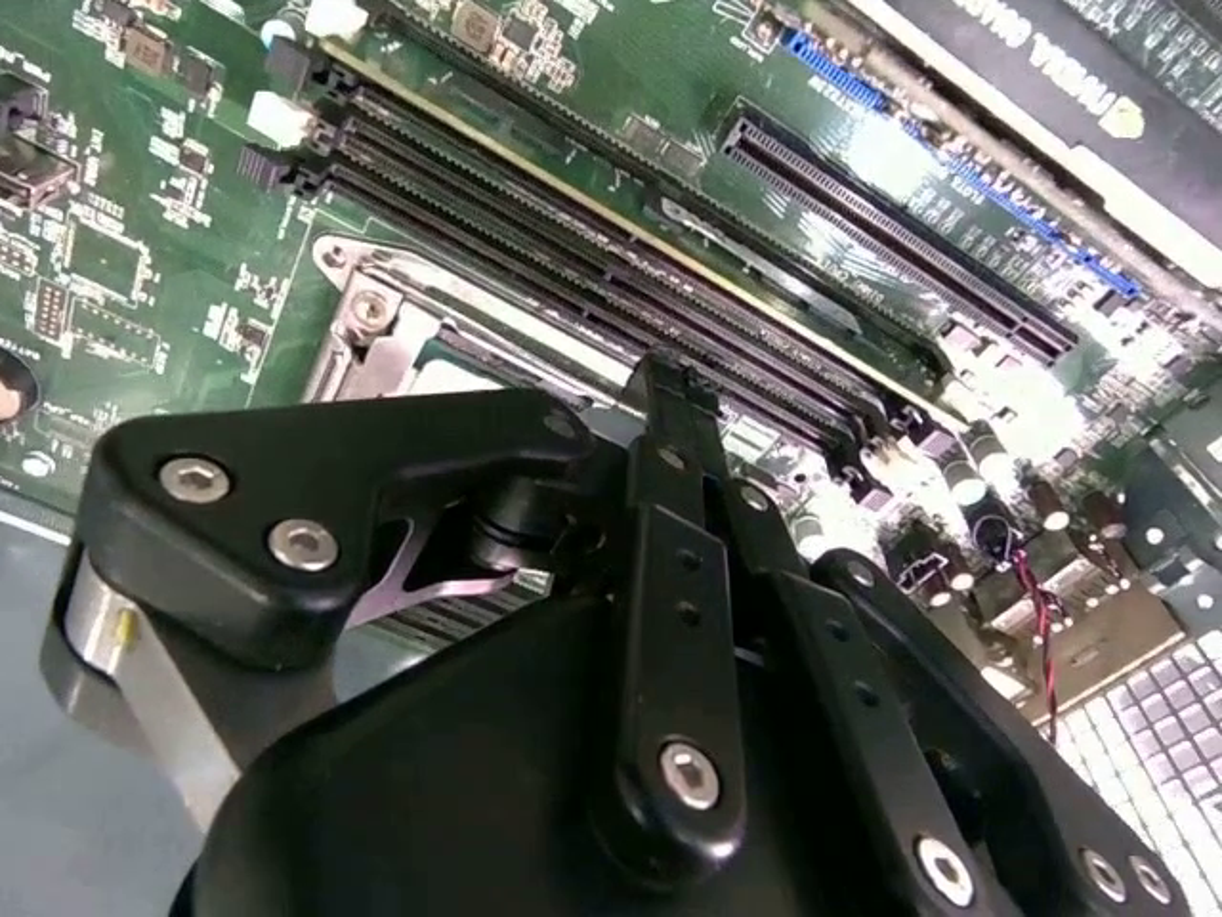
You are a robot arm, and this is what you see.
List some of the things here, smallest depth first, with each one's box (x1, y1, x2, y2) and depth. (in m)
- green computer motherboard: [0, 0, 1211, 514]; 0.172 m
- red wire: [1014, 548, 1058, 745]; 0.184 m

